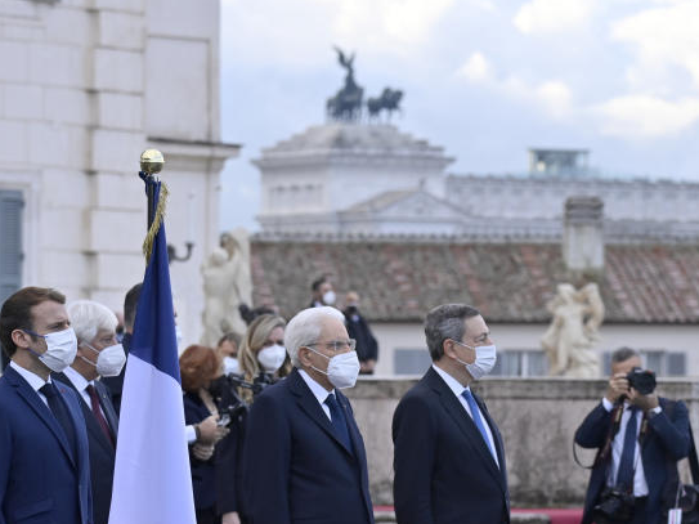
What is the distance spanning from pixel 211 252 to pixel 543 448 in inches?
695

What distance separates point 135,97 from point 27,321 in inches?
1468

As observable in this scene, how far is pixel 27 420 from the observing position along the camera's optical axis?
13.6 meters

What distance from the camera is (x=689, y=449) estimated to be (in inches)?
829

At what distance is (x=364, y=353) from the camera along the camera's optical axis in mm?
43007

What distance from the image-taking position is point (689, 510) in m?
21.1

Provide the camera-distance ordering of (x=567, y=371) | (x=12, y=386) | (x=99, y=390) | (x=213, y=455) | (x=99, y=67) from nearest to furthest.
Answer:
(x=12, y=386) → (x=99, y=390) → (x=213, y=455) → (x=99, y=67) → (x=567, y=371)

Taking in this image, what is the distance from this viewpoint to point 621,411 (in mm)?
21086

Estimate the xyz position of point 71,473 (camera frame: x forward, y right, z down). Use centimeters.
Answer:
(1382, -99, 75)

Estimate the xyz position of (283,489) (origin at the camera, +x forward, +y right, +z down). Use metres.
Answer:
(14.40, -0.24, 0.85)

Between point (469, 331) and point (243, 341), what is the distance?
18.9 ft

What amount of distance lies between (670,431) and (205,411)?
2.51m

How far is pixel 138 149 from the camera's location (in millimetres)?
51382

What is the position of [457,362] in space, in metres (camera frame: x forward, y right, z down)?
(15.46, 0.43, 0.40)

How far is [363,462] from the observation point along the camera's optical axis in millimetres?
14953

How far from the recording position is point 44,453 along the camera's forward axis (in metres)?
13.6

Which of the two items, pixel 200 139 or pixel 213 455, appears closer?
pixel 213 455

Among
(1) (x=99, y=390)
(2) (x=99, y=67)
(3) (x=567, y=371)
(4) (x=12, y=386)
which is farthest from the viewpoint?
(3) (x=567, y=371)

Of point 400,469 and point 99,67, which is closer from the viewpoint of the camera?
point 400,469

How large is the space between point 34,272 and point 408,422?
114ft

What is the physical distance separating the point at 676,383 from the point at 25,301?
22.4 m

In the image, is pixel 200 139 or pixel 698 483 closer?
pixel 698 483

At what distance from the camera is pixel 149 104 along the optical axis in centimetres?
5297
